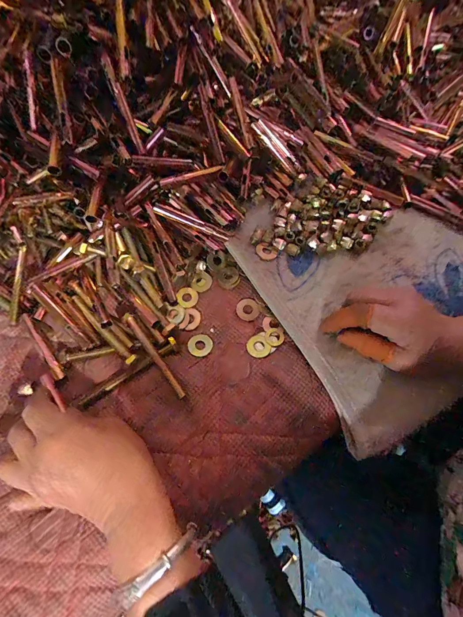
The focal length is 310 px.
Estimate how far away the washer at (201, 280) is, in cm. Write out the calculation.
Opposite edges: (205, 272), (198, 292)
True span ≈ 2.5 cm
Span in the image = √((205 - 198)² + (292 - 272)²) = 21 px
Depth = focal length × true span / span in the image = 310 × 2.5 / 21 = 36.9 cm
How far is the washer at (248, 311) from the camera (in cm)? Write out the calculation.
Opposite edges: (235, 311), (260, 311)
True span ≈ 2.7 cm
Span in the image = 260 - 235 = 25 px
Depth = focal length × true span / span in the image = 310 × 2.7 / 25 = 33.5 cm
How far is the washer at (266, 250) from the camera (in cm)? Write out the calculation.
Opposite edges: (255, 251), (277, 251)
True span ≈ 2.5 cm
Span in the image = 277 - 255 = 22 px
Depth = focal length × true span / span in the image = 310 × 2.5 / 22 = 35.2 cm
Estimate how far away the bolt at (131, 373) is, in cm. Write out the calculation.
Opposite edges: (77, 406), (176, 342)
True span ≈ 11.6 cm
Span in the image = √((176 - 77)² + (406 - 342)²) = 118 px
Depth = focal length × true span / span in the image = 310 × 11.6 / 118 = 30.5 cm
